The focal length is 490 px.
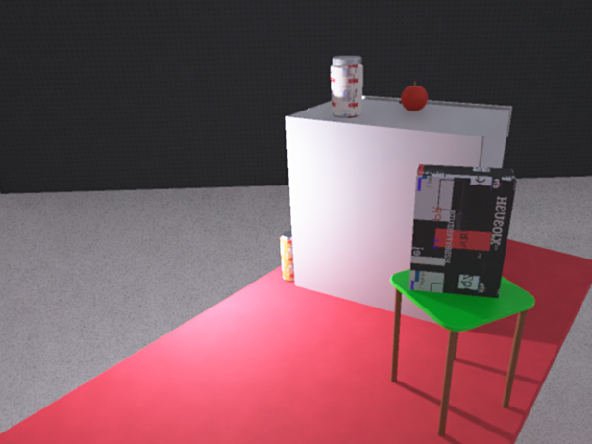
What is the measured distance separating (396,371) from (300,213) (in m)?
0.464

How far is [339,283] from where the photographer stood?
1256 mm

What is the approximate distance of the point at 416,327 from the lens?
3.729 feet

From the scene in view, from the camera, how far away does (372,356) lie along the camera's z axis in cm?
105.0

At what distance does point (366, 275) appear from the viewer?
1.202 meters

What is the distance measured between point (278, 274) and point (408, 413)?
1.992ft

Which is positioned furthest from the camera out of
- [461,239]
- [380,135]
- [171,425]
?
[380,135]

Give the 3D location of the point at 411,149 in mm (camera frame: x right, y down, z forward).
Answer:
(243, -152, 1024)

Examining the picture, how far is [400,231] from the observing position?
43.61 inches

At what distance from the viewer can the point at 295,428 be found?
87.9 centimetres

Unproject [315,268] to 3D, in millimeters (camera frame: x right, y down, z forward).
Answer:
(52, 122, 1279)

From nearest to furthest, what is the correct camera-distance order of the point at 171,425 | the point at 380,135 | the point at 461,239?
the point at 461,239
the point at 171,425
the point at 380,135

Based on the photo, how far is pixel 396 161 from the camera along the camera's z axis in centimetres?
105.2

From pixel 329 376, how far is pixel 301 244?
38.2 cm

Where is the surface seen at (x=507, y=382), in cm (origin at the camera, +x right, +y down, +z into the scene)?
(38.8, 29.5, 86.7)

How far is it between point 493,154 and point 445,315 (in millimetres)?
473

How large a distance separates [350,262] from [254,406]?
43.2cm

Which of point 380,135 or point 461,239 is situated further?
point 380,135

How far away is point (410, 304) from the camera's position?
116.4cm

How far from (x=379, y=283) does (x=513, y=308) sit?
1.450 feet

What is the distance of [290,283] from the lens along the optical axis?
53.25 inches
